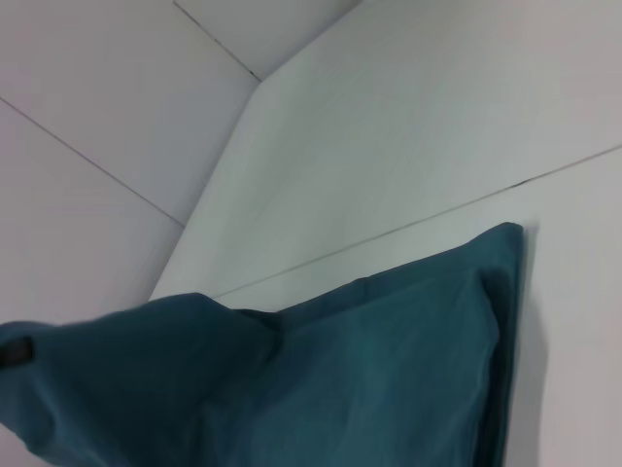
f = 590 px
Relative to the camera, is the surface at 328,262 nearer than the surface at 51,17?
Options: No | Yes
Yes
At what distance from the camera does the surface at 445,140 appear?
Options: 1.132 meters | 0.570 meters
0.570 meters
How far apart, point to point, are the surface at 519,53 and the surface at 445,140?
Options: 0.105 meters | 0.207 meters
0.105 meters
camera to the surface at 519,53 distance pls
Options: 0.158 meters | 0.298 meters | 0.562 meters
0.562 meters
Measure the straight-line distance from the surface at 103,186 to the surface at 328,262.
Options: 0.316 meters | 0.559 meters
0.559 meters
At what distance from the camera does the surface at 103,186 appear?
Options: 2.133 meters | 1.005 meters
1.005 meters
